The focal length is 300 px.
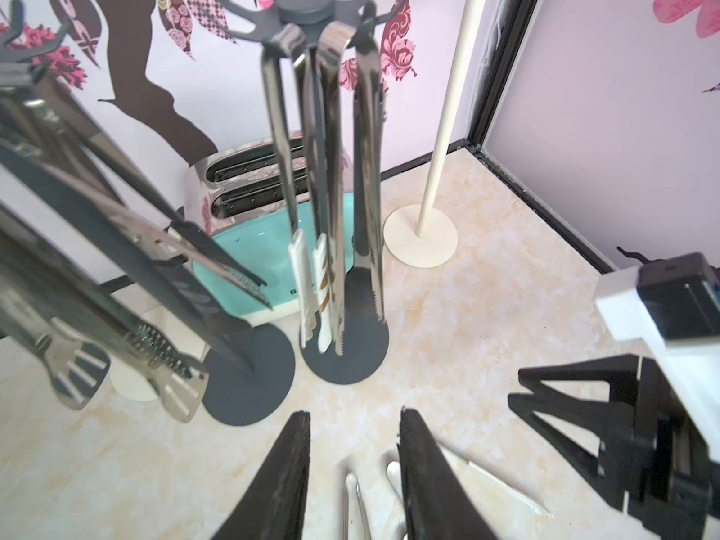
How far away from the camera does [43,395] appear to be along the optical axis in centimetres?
42.0

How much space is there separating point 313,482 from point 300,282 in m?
0.294

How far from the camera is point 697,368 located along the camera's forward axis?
157mm

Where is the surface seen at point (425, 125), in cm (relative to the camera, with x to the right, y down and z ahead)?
(14.5, -30.2, 66.8)

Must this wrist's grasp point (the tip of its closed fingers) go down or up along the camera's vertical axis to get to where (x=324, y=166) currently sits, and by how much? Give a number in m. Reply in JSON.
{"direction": "up", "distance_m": 0.098}

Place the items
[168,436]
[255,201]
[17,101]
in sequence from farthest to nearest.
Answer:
[168,436] > [255,201] > [17,101]

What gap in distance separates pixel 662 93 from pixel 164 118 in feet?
2.358

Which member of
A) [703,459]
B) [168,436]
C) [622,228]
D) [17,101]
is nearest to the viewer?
[17,101]

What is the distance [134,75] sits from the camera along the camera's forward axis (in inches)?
14.07

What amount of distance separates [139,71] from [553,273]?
681 millimetres

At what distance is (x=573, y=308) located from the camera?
0.508 metres

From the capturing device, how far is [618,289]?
16.7 centimetres

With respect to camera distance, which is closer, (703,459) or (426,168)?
(703,459)

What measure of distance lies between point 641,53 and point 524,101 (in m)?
0.197

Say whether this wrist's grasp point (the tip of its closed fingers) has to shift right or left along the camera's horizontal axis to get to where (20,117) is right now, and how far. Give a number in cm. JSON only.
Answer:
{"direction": "left", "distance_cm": 13.3}

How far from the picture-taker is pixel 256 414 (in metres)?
0.416

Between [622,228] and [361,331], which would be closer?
[361,331]

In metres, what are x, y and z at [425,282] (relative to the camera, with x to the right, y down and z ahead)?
(0.113, 0.019, 0.526)

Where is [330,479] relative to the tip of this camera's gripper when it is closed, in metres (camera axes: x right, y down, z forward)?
(-0.035, 0.198, 0.287)

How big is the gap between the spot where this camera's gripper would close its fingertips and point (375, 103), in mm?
134

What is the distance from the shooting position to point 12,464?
1.248ft

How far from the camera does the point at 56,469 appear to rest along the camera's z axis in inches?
14.93

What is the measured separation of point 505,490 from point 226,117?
0.612 metres

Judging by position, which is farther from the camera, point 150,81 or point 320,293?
point 150,81

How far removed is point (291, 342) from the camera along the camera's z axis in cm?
46.9

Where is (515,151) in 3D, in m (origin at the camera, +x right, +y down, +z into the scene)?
(0.351, -0.253, 0.686)

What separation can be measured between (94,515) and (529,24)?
964 millimetres
